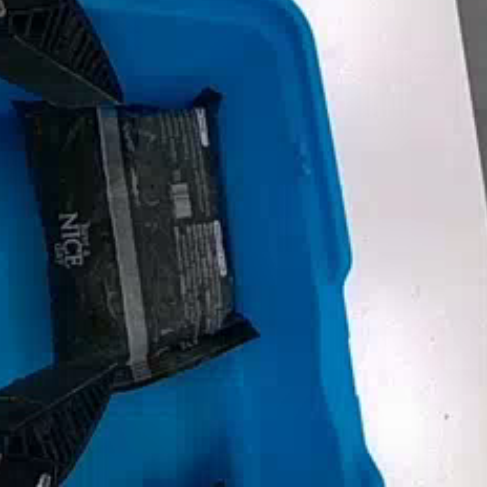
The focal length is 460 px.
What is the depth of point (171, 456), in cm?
22.6
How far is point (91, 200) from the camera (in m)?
0.18
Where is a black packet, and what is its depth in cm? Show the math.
Pixel: (122, 160)
Opposite edges: (118, 108), (161, 376)
Size in the image = √((161 − 118)² + (376 − 108)²) = 271 px
True size ≈ 11.4 cm
Distance = focal length × true size / size in the image = 460 × 11.4 / 271 = 19.4 cm
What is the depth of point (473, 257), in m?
0.33
